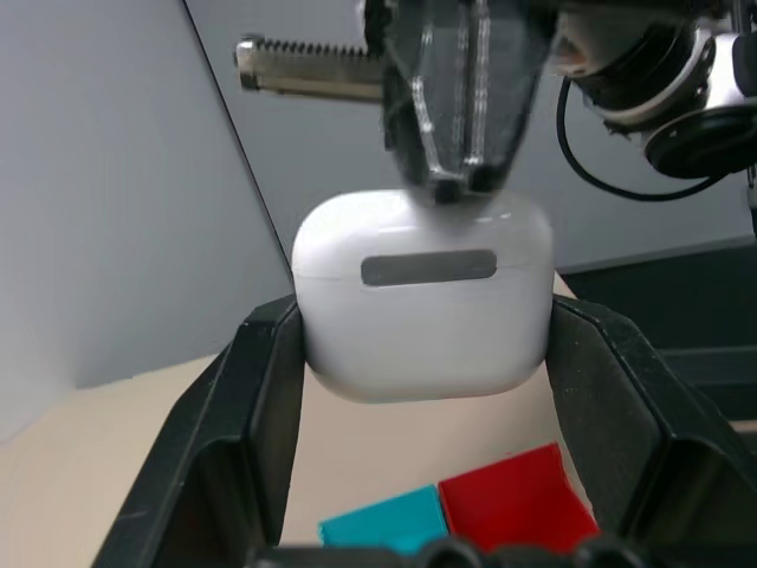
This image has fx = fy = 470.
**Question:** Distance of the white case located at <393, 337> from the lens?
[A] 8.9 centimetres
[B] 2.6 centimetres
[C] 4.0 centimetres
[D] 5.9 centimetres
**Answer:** [A]

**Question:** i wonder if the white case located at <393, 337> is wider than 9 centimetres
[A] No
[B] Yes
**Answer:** [A]

